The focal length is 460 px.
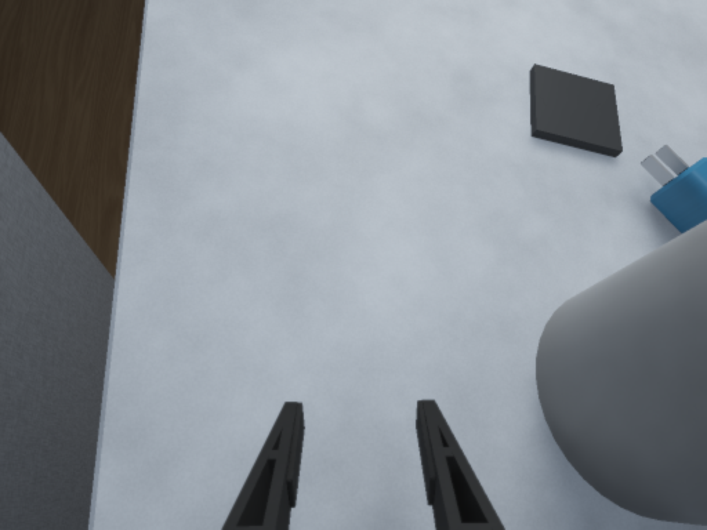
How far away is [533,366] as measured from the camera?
7.06 inches

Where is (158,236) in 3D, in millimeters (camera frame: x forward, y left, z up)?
(174, 74, 11)

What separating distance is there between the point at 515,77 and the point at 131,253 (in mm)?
207

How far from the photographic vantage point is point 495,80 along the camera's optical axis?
0.242m

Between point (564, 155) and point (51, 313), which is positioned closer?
point (564, 155)

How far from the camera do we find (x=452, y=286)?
0.187 metres

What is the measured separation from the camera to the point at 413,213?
0.199 meters

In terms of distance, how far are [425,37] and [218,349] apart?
19.3 cm

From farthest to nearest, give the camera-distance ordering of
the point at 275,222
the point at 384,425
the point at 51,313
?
1. the point at 51,313
2. the point at 275,222
3. the point at 384,425

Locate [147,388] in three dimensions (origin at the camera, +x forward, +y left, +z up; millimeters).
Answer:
(152, 68, -41)

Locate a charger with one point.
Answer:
(681, 191)

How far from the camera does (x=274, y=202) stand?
0.189 m

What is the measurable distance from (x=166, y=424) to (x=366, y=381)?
0.068m

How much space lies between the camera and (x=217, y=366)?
159 mm

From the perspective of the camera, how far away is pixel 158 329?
0.526ft

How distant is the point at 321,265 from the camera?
0.594 ft

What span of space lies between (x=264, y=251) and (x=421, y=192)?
2.93 inches

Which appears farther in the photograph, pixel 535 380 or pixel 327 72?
pixel 327 72

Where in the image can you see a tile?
(573, 111)
